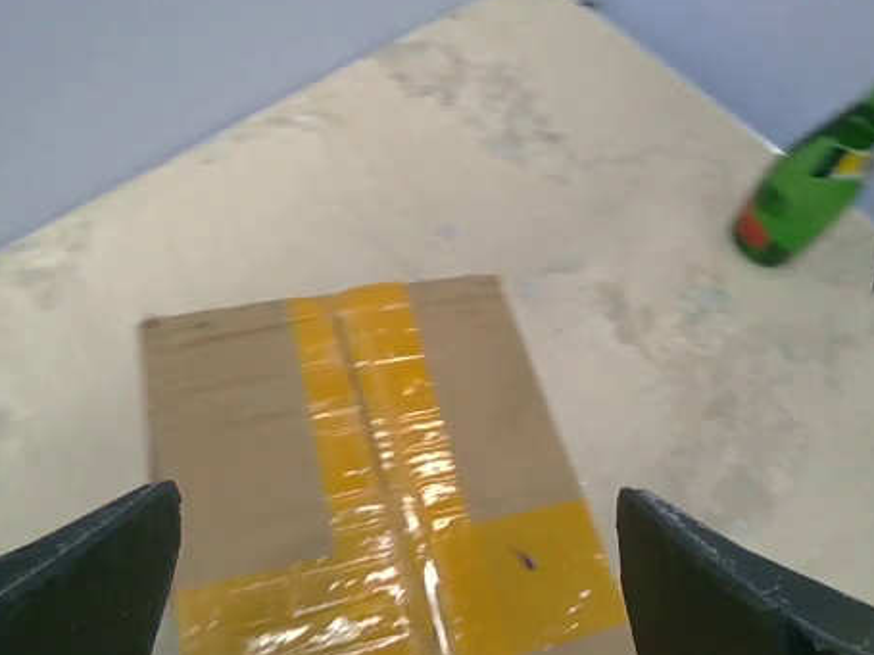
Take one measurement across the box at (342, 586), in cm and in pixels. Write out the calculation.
Physical size ≈ 15.0 cm
Endpoints: (177, 612), (600, 547)
Size in the image = sqrt((600 - 177)^2 + (612 - 547)^2) = 428 px
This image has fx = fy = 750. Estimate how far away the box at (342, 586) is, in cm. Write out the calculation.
Distance from the camera = focal length * physical size / size in the image = 750 * 15.0 / 428 = 26.3 cm
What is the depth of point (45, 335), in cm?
46.4
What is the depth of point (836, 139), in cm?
53.8
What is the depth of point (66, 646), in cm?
10.1
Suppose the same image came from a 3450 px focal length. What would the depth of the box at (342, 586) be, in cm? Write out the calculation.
Distance from the camera = focal length * physical size / size in the image = 3450 * 15.0 / 428 = 120.9 cm
